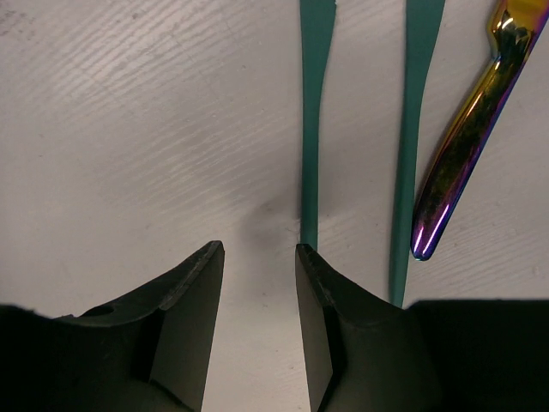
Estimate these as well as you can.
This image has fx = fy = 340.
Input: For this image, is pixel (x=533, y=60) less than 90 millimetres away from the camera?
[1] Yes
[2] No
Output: [2]
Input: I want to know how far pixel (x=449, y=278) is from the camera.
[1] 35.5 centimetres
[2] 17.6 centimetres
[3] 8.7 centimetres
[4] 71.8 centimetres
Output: [2]
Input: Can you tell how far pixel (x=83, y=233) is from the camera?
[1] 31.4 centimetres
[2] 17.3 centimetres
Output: [2]
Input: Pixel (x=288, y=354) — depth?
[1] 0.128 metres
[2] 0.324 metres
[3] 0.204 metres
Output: [3]
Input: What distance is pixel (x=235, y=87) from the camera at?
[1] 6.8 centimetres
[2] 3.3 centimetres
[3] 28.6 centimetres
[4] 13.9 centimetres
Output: [4]
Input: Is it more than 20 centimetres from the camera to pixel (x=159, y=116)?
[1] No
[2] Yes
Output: [1]
